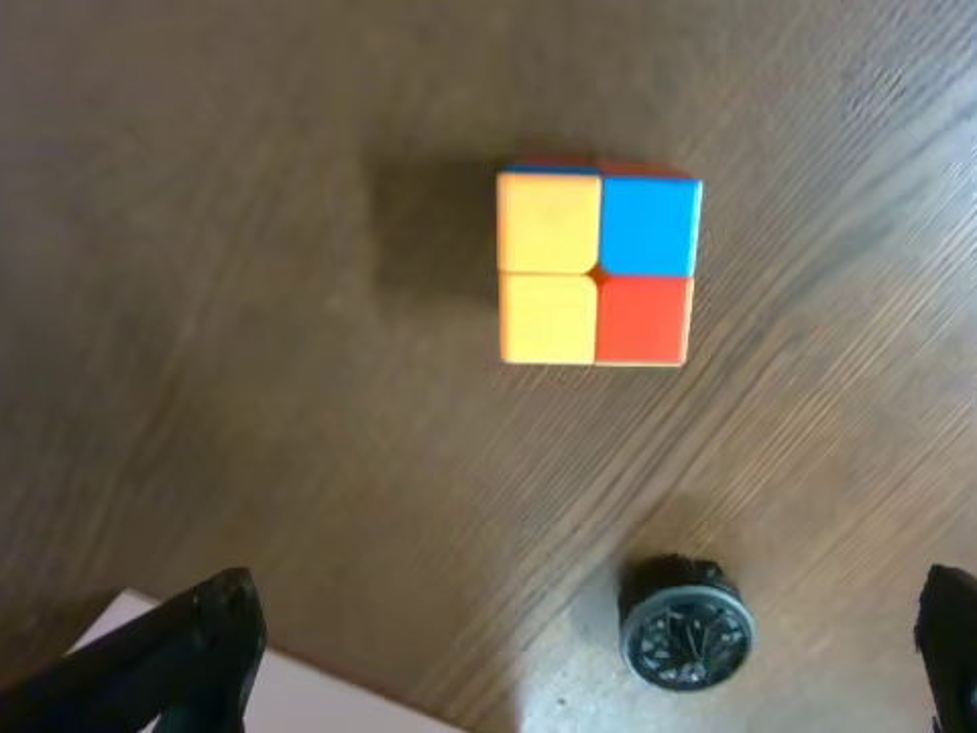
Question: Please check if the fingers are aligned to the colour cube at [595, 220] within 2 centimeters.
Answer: no

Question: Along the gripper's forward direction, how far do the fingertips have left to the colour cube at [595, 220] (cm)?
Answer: roughly 9.3 centimeters

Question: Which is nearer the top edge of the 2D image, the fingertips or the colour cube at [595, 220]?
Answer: the colour cube at [595, 220]

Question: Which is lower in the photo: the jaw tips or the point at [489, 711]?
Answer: the point at [489, 711]

